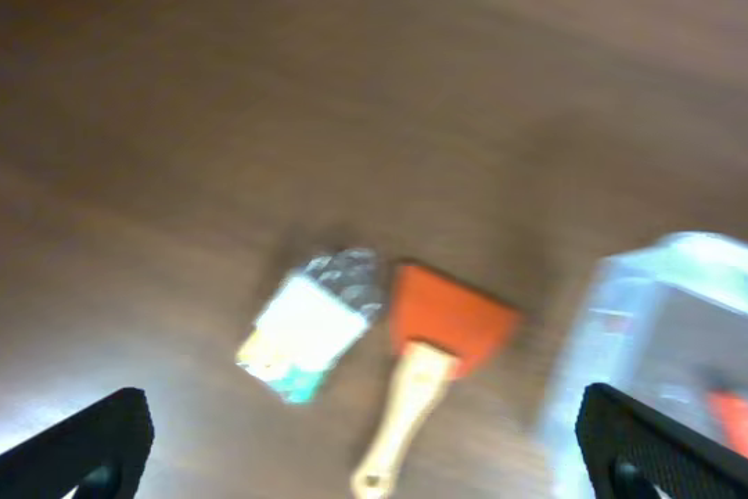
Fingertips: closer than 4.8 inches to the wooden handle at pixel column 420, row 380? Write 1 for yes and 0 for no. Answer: 0
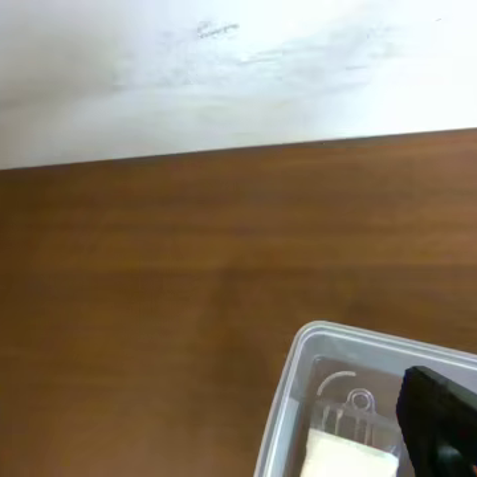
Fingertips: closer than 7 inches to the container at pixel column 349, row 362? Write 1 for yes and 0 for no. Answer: 0
